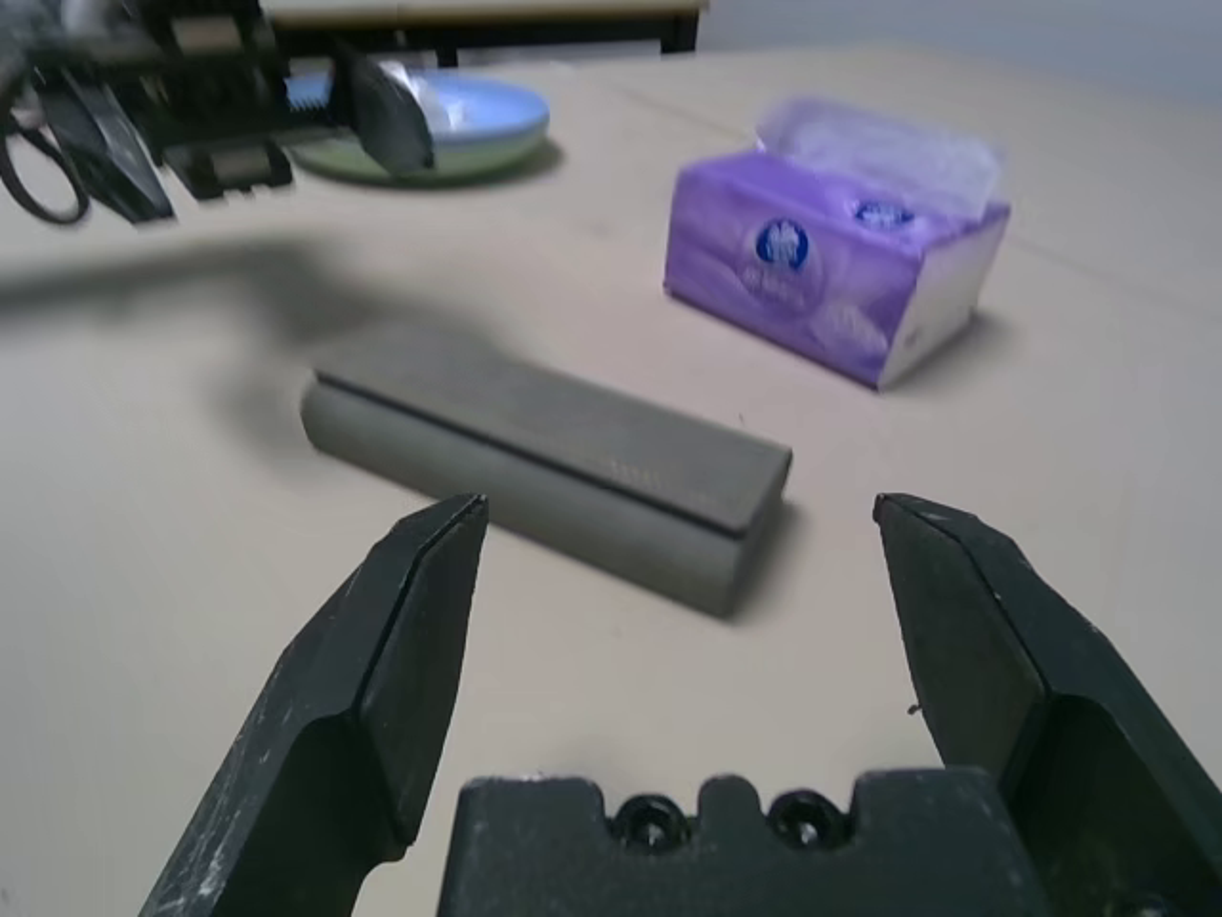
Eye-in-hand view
Q1. Length of the tissue box? Use centimeters. Return JSON.
A1. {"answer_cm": 14.3}

Q2. how wide the tissue box is? Use centimeters. Return JSON.
A2. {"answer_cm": 7.7}

Q3. Depth to the tissue box, please. Use centimeters. Return JSON.
A3. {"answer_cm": 29.8}

